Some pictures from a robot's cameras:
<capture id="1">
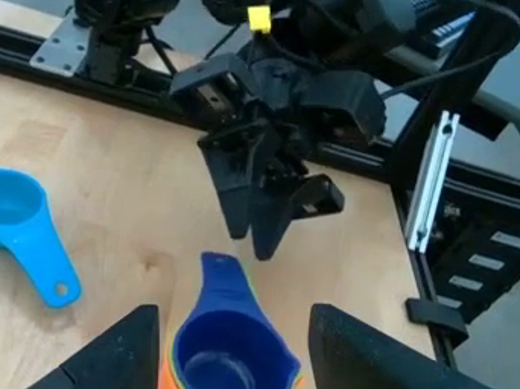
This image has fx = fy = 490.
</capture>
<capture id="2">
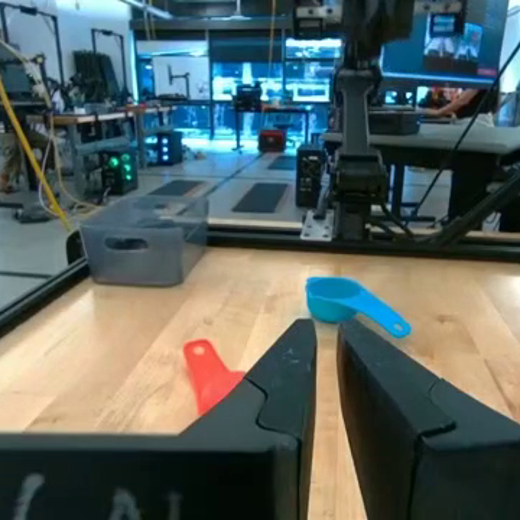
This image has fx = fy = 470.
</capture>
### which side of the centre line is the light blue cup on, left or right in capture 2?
Right

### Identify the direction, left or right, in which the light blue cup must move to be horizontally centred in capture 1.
Right

